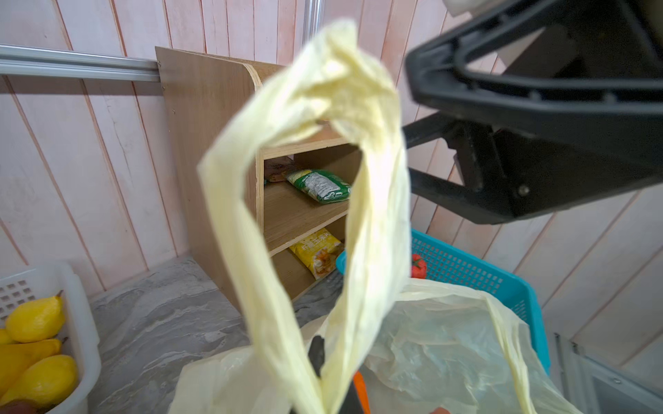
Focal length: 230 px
**Question:** What's the depth of pixel [182, 120] in this frame? A rough figure will do. Spell it out.
**Answer:** thirty-seven centimetres

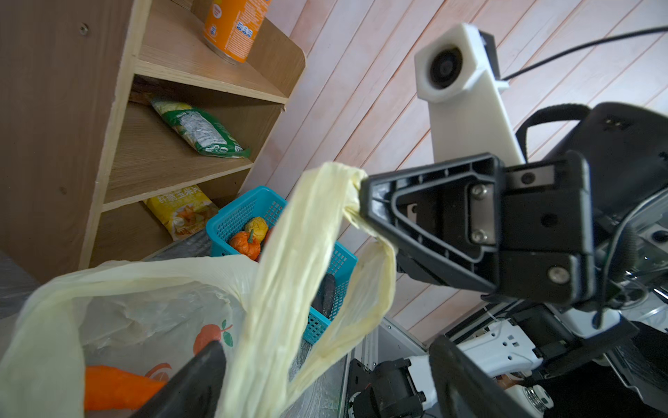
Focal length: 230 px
**Question:** What's the depth of pixel [407, 58] in this frame? A rough figure will do. Spell it out.
**Answer:** fifty-two centimetres

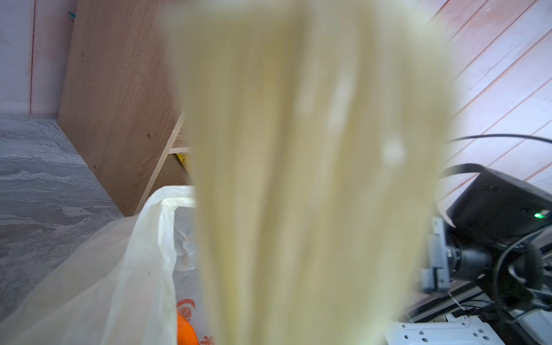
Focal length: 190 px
**Question:** What's the depth of pixel [128, 13] in this frame? A rough figure will do. Spell it out.
**Answer:** twenty-seven centimetres

